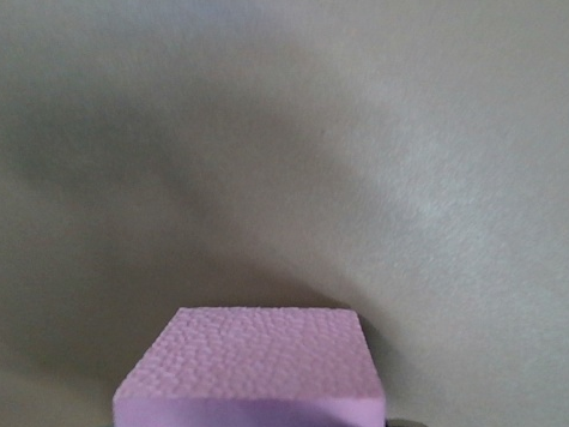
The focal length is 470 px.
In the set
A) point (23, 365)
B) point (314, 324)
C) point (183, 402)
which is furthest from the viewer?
point (23, 365)

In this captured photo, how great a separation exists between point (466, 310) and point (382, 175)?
0.056 metres

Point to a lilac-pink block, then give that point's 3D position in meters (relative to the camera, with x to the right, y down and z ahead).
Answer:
(248,378), at (-0.008, 0.039, 0.109)

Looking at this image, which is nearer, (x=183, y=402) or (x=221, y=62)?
(x=183, y=402)

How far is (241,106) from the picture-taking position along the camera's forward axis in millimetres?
152

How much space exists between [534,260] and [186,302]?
121 mm

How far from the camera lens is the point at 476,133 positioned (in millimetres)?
151

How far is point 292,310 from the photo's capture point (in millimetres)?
159

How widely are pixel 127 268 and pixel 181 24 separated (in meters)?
0.083

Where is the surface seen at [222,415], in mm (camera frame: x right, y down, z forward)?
(-14, 44, 101)

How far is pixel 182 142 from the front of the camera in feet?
0.507

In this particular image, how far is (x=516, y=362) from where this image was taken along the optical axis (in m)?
0.161

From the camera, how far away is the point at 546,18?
146mm

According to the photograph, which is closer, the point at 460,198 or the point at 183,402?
the point at 183,402

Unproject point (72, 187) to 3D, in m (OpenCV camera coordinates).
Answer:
(-0.071, -0.009, 0.158)

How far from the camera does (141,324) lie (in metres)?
0.163

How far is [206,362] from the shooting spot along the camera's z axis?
0.118 meters

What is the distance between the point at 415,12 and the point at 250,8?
0.052 meters
